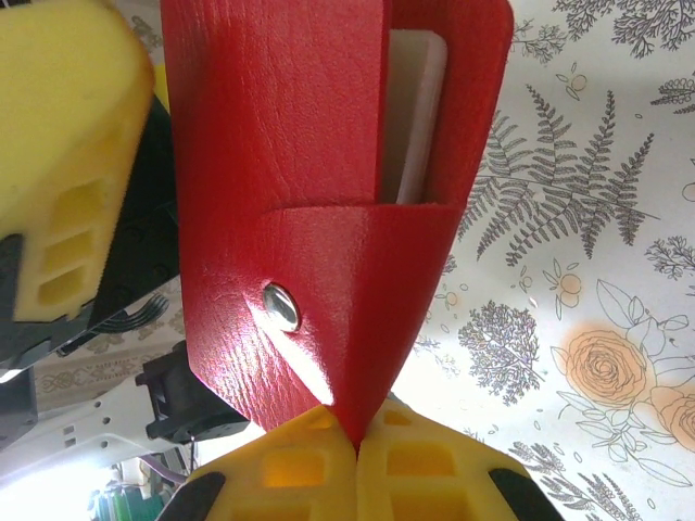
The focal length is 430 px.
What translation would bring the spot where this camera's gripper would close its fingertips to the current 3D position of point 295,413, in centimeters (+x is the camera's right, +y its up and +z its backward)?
(-1.4, 0.1, -0.4)

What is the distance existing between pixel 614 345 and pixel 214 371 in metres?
0.188

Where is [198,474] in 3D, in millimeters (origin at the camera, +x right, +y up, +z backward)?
(-23, -32, -63)

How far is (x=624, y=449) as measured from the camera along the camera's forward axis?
0.205 meters

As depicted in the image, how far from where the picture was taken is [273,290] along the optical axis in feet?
0.266

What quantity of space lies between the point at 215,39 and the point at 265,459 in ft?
0.238

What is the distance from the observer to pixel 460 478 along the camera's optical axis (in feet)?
0.202

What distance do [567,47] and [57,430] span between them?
44.5 cm

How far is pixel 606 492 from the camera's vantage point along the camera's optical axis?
0.701 ft

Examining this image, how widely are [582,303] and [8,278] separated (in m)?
0.228

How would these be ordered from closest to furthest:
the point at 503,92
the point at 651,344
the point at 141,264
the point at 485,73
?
the point at 485,73 → the point at 141,264 → the point at 651,344 → the point at 503,92

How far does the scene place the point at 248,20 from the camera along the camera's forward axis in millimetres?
68

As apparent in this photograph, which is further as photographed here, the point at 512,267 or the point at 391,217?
the point at 512,267

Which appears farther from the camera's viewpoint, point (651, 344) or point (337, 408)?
point (651, 344)

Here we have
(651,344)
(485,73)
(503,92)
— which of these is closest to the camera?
(485,73)

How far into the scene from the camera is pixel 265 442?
0.236ft

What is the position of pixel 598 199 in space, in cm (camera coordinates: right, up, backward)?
(12.0, 3.0, -20.4)

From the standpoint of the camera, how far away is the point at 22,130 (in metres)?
0.061

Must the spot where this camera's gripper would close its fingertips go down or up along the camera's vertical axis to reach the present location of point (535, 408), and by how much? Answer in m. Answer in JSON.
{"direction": "down", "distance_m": 0.050}

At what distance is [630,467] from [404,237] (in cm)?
21.6

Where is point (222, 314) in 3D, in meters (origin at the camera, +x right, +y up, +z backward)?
(-0.031, -0.013, -0.104)

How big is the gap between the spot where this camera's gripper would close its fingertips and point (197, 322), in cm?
5.1

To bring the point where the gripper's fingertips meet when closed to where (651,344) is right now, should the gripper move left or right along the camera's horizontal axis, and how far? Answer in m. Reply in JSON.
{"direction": "right", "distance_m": 0.136}

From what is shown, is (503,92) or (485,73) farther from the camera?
(503,92)

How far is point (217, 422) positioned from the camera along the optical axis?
1.188 feet

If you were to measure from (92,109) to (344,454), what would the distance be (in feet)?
0.218

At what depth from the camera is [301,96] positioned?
0.216 feet
